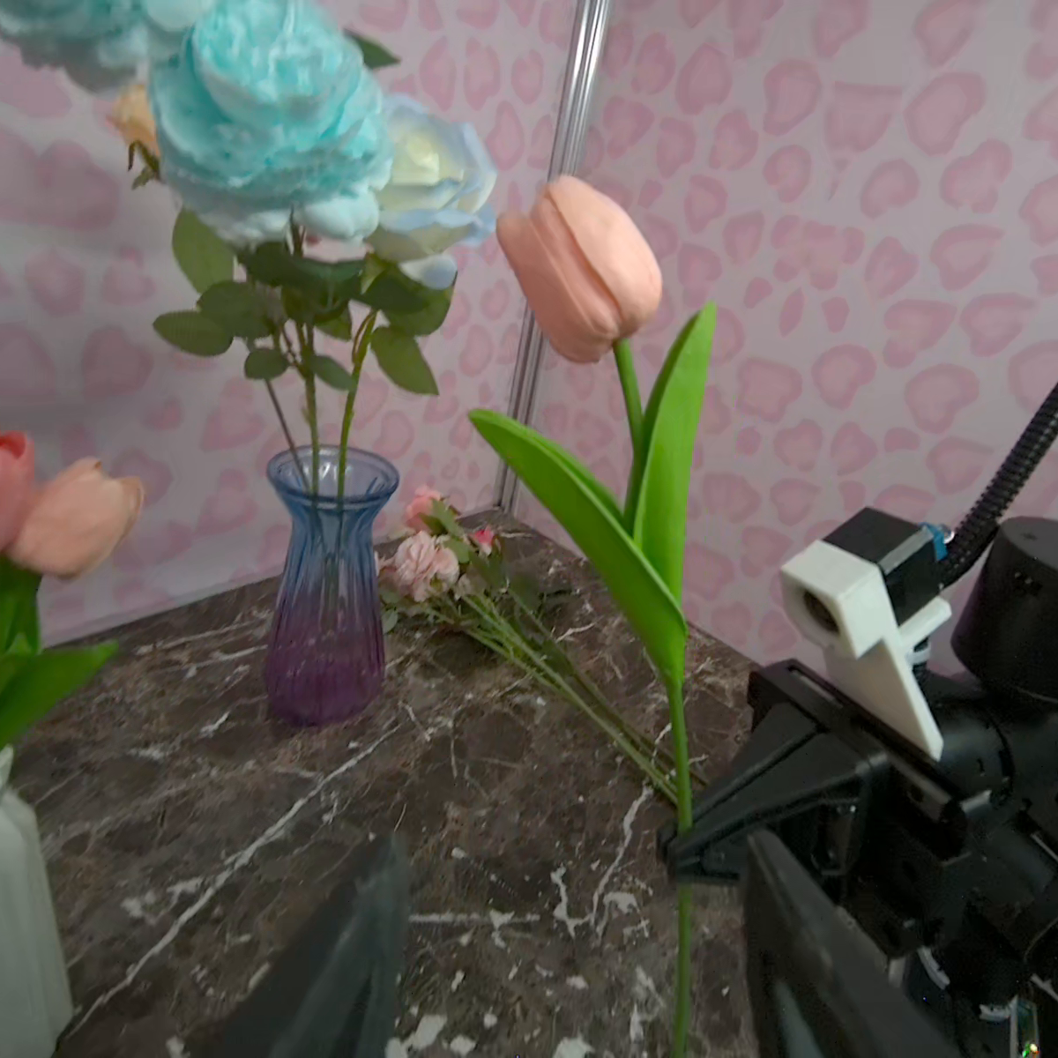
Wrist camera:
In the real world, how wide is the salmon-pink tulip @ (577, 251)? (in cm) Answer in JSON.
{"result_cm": 3}
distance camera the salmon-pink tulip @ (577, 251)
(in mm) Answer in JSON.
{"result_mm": 145}
